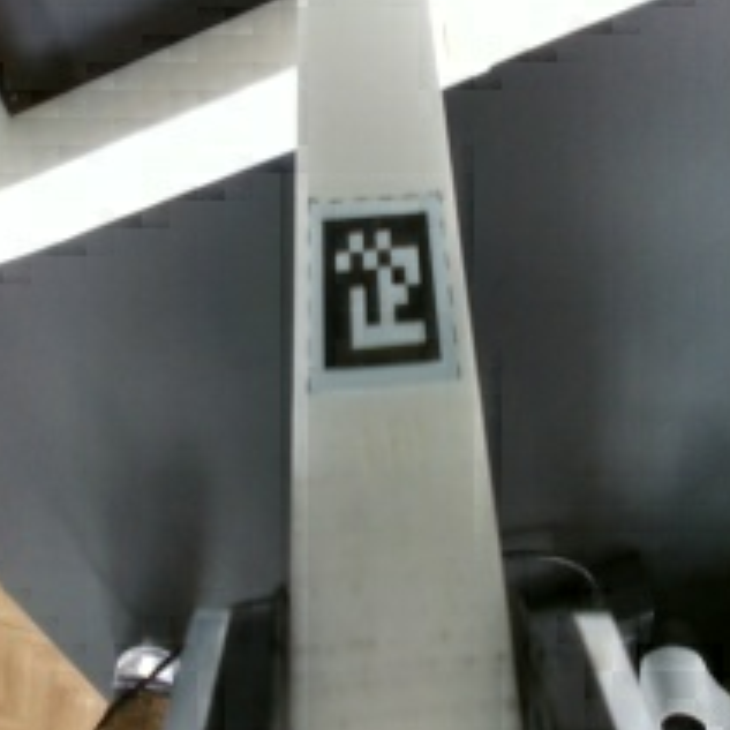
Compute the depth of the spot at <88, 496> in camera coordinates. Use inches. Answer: 14.7in
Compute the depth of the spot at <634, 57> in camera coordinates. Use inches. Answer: 9.6in
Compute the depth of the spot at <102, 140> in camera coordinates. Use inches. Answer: 8.5in
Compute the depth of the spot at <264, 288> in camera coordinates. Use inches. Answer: 11.6in
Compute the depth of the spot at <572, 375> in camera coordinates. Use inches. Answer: 13.6in
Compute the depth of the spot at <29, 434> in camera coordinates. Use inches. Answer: 13.3in
